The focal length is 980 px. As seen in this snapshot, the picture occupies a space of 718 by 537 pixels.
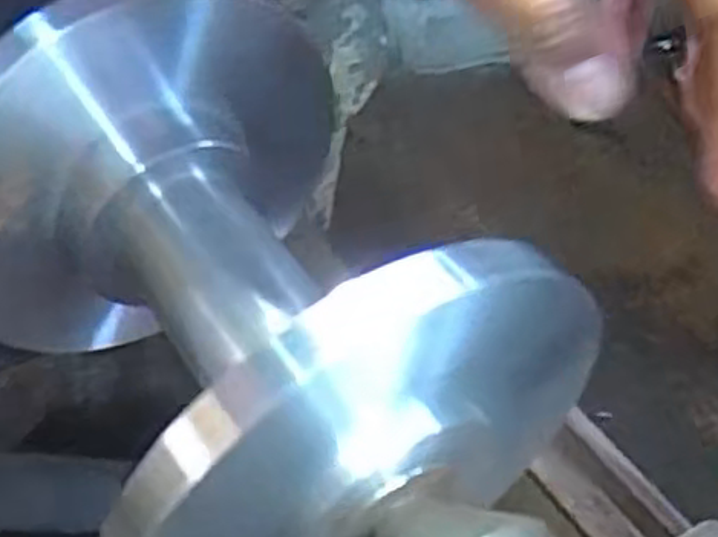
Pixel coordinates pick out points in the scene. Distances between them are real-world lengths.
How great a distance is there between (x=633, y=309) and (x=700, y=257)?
182 mm

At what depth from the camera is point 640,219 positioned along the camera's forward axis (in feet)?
6.82

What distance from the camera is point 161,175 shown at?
1.052ft

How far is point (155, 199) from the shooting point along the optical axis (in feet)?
1.06

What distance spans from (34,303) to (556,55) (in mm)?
222

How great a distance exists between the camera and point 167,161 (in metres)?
0.32

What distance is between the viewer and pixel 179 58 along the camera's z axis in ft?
1.06

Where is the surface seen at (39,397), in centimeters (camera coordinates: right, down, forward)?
(-23.2, 9.3, 69.7)

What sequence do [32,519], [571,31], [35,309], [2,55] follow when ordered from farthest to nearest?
[32,519] > [35,309] > [2,55] > [571,31]

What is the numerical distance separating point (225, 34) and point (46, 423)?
466 millimetres

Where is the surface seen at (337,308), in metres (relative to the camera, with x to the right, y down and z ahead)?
(-0.005, 0.009, 0.227)

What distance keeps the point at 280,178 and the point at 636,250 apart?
182.0 cm

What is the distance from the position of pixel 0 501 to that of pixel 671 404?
1.55 m

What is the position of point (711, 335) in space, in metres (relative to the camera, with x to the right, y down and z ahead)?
(0.695, 0.133, 1.985)

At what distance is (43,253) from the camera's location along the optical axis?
33.5cm

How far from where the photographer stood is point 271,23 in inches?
13.31

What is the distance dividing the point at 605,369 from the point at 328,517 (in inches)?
70.53

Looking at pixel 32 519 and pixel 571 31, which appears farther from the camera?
pixel 32 519

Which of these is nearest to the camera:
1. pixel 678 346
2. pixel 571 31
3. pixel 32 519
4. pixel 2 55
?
pixel 571 31

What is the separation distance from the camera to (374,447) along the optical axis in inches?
9.65

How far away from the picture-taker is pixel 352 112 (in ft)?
2.15

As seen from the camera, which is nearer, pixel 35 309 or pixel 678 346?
pixel 35 309

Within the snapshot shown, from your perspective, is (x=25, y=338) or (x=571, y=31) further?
(x=25, y=338)
